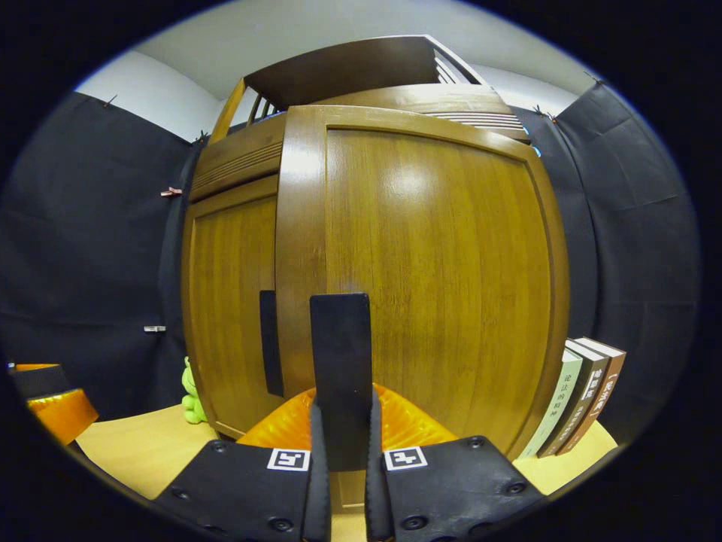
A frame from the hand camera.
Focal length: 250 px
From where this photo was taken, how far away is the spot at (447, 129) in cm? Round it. 19
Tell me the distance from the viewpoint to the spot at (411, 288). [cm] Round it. 18
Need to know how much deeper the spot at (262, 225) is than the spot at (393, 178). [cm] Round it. 11
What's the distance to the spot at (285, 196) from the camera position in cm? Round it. 17
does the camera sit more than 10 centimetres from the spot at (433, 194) yes
